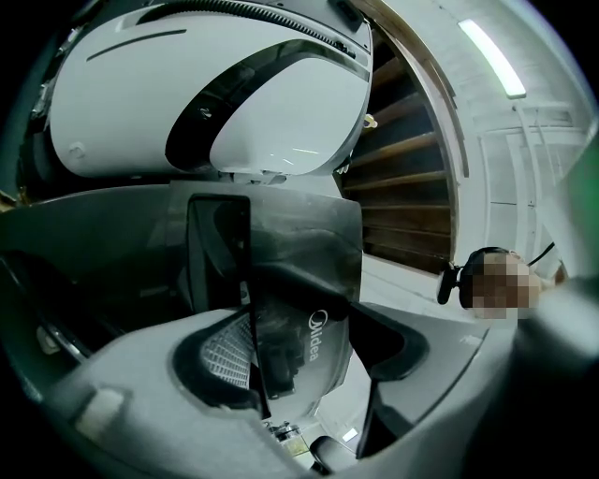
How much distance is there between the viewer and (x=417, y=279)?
122.5 cm

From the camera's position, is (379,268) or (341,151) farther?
(379,268)

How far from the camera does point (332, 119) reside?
0.867ft

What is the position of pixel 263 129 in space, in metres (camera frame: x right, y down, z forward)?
(-0.076, -0.218, 0.242)

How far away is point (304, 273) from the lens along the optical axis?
0.307 feet

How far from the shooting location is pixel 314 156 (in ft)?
1.140

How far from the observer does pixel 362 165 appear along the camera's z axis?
4.484 feet

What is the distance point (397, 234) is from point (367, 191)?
24.61 inches

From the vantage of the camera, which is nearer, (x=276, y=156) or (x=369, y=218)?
(x=276, y=156)

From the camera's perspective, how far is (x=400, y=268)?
4.705 feet

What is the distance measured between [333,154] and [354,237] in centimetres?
32.2

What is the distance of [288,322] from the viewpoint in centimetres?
9.0

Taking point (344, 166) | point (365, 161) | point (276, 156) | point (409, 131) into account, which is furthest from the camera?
point (365, 161)

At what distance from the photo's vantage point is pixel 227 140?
240 millimetres

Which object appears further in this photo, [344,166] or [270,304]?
[344,166]

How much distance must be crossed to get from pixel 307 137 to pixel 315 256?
1.018 ft

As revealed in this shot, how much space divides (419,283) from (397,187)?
1.022m

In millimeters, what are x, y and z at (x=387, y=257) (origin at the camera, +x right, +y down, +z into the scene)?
(1198, 296, 1791)

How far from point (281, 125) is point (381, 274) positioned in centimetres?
193.3

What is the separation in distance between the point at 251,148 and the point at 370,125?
0.600m

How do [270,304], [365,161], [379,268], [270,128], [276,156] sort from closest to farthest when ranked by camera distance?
1. [270,304]
2. [270,128]
3. [276,156]
4. [365,161]
5. [379,268]

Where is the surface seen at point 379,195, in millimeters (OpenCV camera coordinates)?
(845, -440, 1385)

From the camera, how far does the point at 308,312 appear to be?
95 mm
